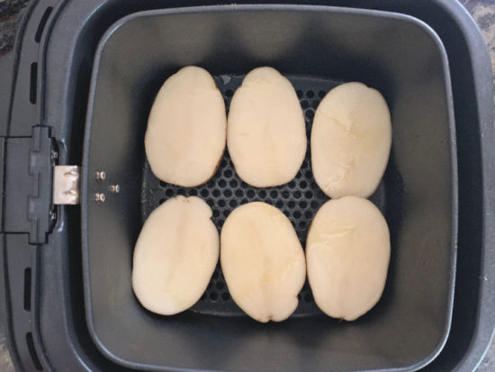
Query: From the image, estimate how long the raw potato located at (347, 257) really is. Reply in plain English.
Result: A ruler laid along the raw potato located at (347, 257) would read about 84 mm.
Query: Between the metal latch located at (66, 185) and the perforated basket floor located at (240, 194), which is nearer the lens? Reply in plain English.
Result: For the perforated basket floor located at (240, 194) versus the metal latch located at (66, 185), closer to the camera is the metal latch.
Query: How wide is the raw potato located at (347, 257) where the fingers would close on it? Reply in plain English.
Result: The real-world width of the raw potato located at (347, 257) is close to 57 mm.
Query: Does the perforated basket floor located at (240, 194) measure wider than 80 mm across?
Result: Yes
